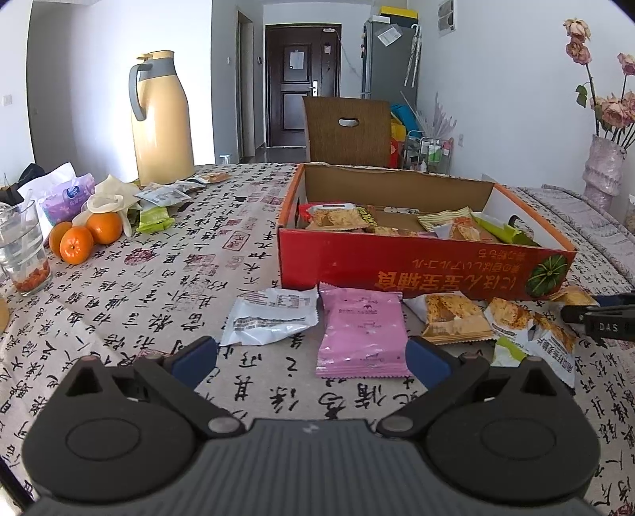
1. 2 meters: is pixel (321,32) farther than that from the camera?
Yes
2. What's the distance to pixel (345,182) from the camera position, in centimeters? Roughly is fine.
44 centimeters
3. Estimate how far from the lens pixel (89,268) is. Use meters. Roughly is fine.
0.30 meters
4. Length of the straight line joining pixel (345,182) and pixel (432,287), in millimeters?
237 millimeters
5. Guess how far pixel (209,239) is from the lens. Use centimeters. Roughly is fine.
37 centimeters
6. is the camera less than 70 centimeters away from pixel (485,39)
No
